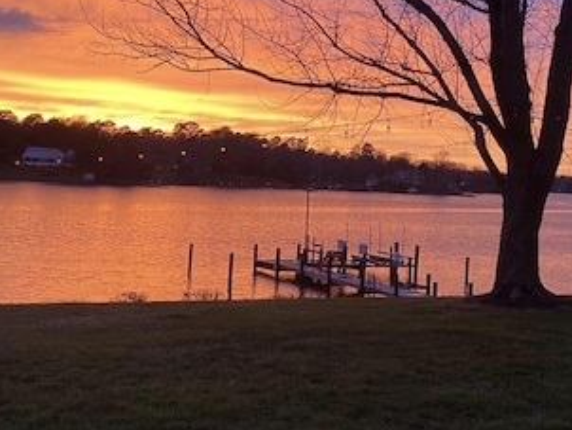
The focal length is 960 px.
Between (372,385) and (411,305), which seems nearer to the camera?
(372,385)

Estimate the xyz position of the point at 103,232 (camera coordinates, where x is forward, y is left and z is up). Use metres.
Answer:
(64.93, 12.19, -1.13)

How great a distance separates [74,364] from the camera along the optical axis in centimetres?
899

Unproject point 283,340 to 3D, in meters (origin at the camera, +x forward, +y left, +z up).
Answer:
(10.39, 0.03, -1.34)

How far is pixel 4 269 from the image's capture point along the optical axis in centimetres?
3975

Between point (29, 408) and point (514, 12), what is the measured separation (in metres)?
8.88

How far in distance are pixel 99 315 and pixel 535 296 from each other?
6240 millimetres

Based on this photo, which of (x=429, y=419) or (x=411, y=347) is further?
(x=411, y=347)

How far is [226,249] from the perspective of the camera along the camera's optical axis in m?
59.4

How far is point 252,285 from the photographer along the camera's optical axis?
46.5 metres

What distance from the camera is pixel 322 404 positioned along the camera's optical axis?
7.65 m

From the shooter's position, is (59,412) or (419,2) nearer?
(59,412)

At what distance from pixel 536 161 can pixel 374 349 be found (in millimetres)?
4959

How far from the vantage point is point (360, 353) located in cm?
962

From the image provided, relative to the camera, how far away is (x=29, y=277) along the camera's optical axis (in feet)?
123

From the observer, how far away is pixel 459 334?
1072cm

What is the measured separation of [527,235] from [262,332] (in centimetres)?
467

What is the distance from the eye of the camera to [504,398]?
7.88 m

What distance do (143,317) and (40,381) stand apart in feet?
17.1

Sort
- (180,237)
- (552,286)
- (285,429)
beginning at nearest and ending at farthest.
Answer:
(285,429) → (552,286) → (180,237)

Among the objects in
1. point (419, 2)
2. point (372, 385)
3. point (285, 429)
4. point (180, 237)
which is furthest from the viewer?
point (180, 237)

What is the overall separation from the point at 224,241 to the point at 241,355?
55.7m

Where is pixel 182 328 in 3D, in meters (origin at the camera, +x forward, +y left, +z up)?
(11.66, 1.24, -1.36)
